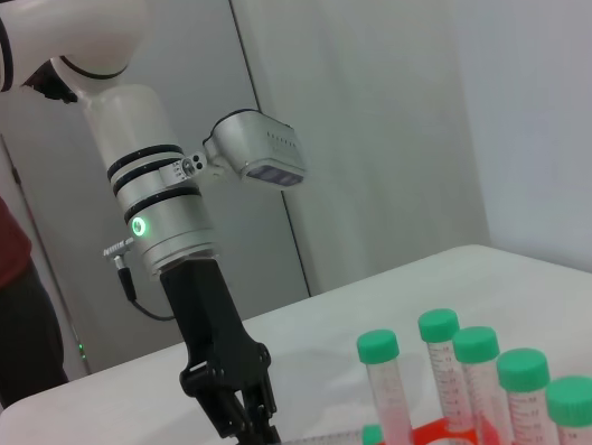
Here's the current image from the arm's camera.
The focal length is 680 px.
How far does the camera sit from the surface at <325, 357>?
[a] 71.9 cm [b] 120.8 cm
a
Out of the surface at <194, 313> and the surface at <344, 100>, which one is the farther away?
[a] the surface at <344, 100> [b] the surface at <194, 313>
a
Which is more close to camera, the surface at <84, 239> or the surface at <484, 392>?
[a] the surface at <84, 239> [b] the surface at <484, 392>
b
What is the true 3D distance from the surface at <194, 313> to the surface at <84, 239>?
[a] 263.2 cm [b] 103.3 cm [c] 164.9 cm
c
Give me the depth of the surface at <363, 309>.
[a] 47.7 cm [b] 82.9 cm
b
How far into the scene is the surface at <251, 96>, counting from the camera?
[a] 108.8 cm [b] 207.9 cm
b
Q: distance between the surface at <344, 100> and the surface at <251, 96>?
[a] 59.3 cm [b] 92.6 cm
a
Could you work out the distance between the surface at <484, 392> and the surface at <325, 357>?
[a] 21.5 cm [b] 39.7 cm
b
